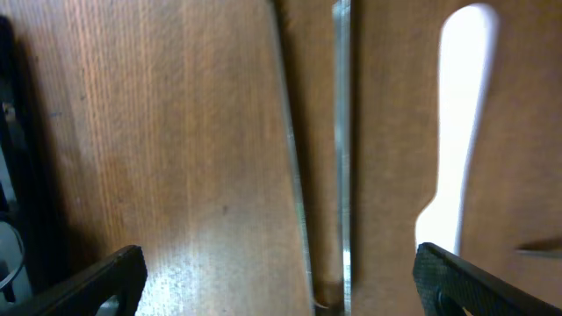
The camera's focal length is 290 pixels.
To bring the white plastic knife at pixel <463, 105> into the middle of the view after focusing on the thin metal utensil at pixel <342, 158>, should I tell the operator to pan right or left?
right
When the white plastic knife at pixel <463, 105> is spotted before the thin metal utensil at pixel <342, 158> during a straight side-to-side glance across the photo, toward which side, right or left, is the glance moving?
left
